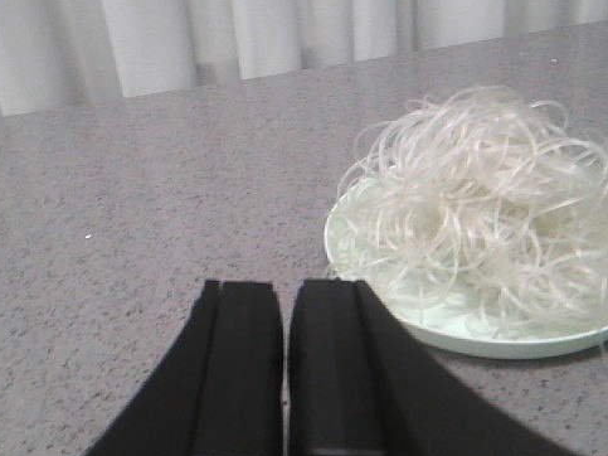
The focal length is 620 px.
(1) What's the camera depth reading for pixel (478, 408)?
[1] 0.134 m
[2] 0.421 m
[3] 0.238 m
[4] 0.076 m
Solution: [4]
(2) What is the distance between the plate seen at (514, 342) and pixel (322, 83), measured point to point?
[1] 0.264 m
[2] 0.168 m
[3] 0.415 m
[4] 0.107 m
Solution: [3]
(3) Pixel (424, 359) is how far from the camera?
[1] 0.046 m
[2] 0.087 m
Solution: [2]
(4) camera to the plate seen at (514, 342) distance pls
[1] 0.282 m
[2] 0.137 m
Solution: [1]
